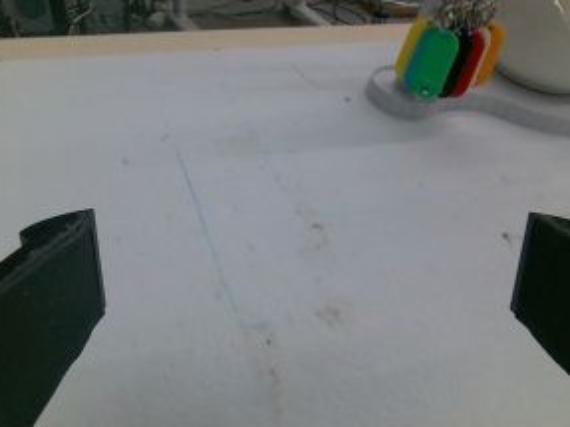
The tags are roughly 45 mm across.
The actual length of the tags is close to 66 mm.
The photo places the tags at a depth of 288 mm.
